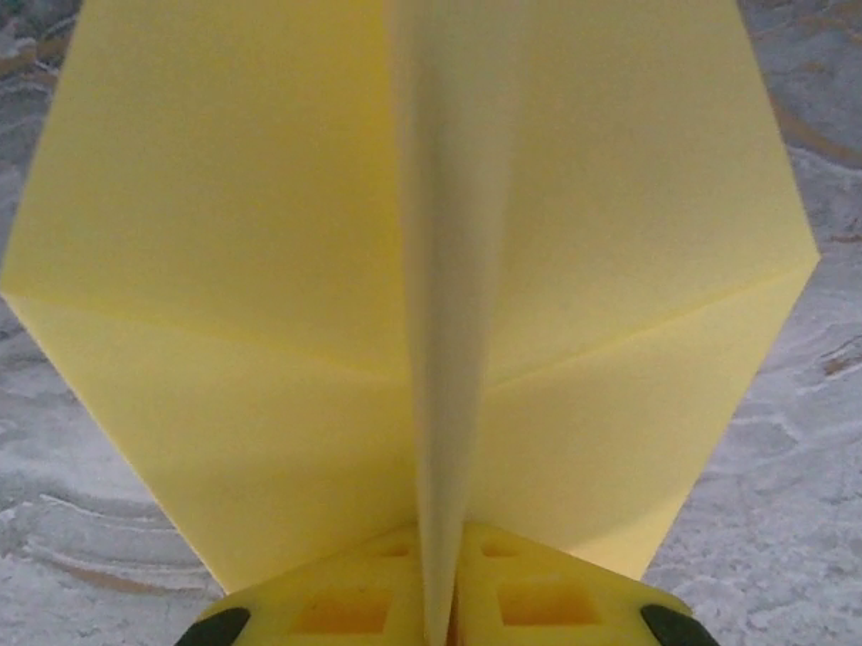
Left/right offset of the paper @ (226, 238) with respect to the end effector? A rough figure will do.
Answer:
My estimate is 3 cm left.
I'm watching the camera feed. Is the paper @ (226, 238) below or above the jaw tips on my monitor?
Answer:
The paper @ (226, 238) appears above the jaw tips in the picture.
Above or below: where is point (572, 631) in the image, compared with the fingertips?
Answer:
In the image, point (572, 631) is below the fingertips.
